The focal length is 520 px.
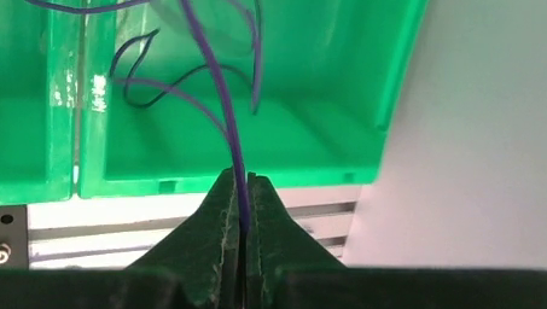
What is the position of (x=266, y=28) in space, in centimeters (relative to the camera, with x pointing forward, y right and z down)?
(28.3, -0.4, -6.9)

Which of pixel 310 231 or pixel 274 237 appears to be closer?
pixel 274 237

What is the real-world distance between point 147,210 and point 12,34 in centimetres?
12.6

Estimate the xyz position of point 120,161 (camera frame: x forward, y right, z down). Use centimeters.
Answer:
(21.3, -6.3, 0.3)

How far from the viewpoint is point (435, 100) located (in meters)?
0.30

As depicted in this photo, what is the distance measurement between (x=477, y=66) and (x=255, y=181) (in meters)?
0.18

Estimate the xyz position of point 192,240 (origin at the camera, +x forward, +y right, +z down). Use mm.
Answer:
(94, -15, 15)

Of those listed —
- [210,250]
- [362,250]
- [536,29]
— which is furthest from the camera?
[362,250]

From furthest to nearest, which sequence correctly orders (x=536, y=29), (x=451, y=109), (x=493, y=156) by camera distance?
1. (x=451, y=109)
2. (x=493, y=156)
3. (x=536, y=29)

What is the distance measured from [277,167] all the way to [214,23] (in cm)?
8.8

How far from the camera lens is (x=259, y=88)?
29.3 centimetres

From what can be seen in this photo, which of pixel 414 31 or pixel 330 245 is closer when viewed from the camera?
pixel 414 31

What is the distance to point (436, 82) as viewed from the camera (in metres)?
0.29

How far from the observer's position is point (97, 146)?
0.19m

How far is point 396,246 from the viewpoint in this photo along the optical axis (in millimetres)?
336

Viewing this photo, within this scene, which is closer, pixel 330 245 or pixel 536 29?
pixel 536 29

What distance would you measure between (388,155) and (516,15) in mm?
122

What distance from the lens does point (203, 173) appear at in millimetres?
220

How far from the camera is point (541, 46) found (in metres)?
0.23

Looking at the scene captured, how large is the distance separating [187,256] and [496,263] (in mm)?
223

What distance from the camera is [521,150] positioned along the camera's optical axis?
0.815 ft

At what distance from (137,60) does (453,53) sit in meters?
0.17

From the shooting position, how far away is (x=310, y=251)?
0.09 meters
